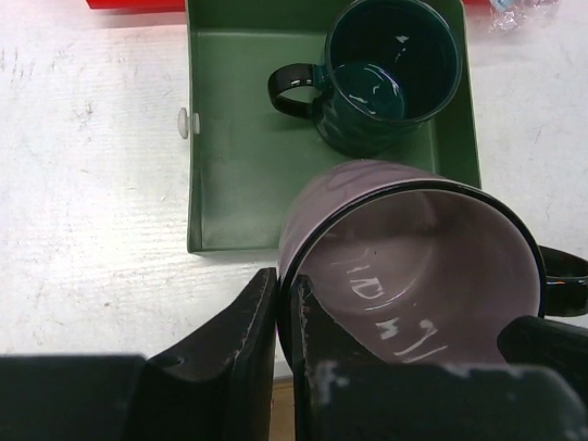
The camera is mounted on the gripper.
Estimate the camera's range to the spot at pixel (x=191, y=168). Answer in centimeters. 28.3 centimeters
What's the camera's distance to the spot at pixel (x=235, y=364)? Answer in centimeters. 7.0 centimeters
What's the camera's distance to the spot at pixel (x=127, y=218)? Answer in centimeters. 31.8 centimeters
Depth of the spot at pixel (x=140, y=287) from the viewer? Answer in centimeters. 31.2 centimeters
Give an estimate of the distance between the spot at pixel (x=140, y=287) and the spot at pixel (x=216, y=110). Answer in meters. 0.146 meters
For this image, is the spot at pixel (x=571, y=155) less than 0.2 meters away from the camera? nope
